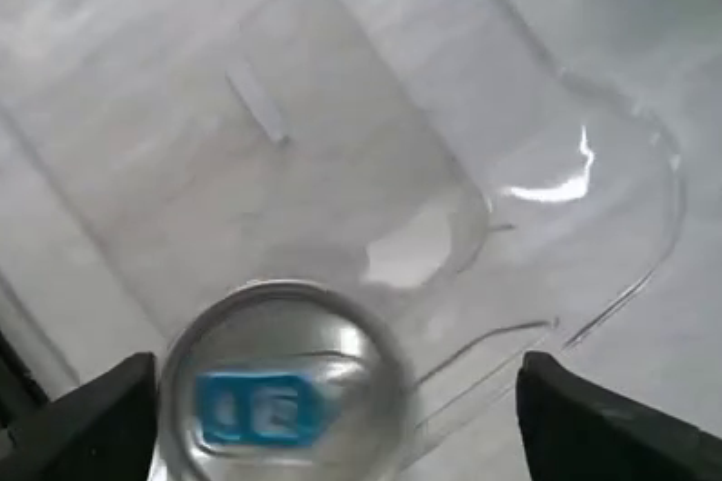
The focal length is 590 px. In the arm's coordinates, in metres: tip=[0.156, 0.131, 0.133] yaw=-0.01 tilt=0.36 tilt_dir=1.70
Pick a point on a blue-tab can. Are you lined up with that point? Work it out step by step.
Blue-tab can: at (274, 412)
Spot straight below the gripper: (329, 331)
Error right in the picture ≈ -0.024 m
Error up in the picture ≈ -0.033 m
Picture right, in the arm's axes = (cos(yaw), sin(yaw)) = (cos(-0.01), sin(-0.01)) = (1.000, -0.010)
Picture up, in the arm's axes = (-sin(yaw), cos(yaw)) = (0.010, 1.000)
Move = error right × picture right + error up × picture up = -0.024 × (1.000, -0.010) + (-0.033) × (0.010, 1.000) = (-0.024, -0.033) m
Target = tip + move = (0.156, 0.131) + (-0.024, -0.033) = (0.132, 0.098) m
Length of the move = √((-0.024)² + (-0.033)²) = 0.041 m
Lined up (within 0.02 m)? 0.041 ≥ 0.02, so no
